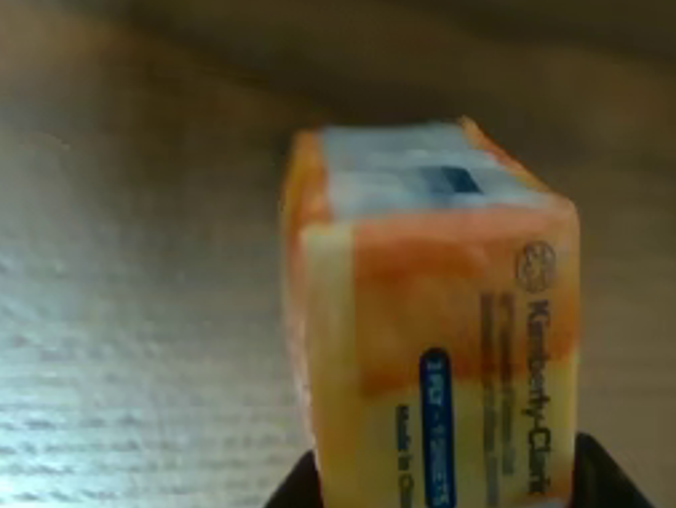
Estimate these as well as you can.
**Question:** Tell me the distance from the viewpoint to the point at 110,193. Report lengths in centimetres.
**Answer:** 14.0 cm.

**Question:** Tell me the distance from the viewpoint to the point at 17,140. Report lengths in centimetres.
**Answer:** 13.5 cm.

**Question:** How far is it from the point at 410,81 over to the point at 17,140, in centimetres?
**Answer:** 6.3 cm.

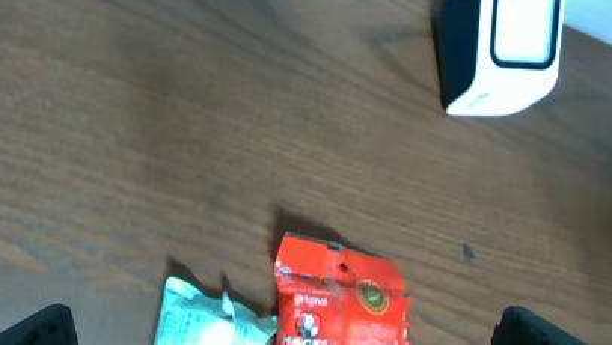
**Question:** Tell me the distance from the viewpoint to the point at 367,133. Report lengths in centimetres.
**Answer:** 42.4 cm.

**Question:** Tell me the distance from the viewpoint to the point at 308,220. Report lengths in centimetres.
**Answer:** 38.9 cm.

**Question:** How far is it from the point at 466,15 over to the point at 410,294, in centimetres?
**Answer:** 23.7 cm.

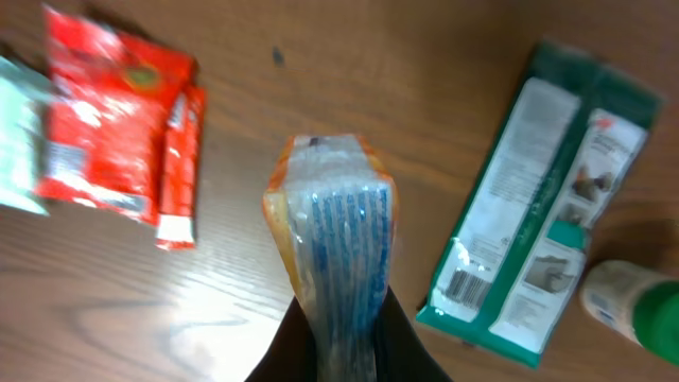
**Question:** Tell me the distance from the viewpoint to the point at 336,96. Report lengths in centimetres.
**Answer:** 32.9 cm.

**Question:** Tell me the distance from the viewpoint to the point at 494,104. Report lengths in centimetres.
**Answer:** 33.4 cm.

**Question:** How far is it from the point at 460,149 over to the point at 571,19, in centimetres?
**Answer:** 16.3 cm.

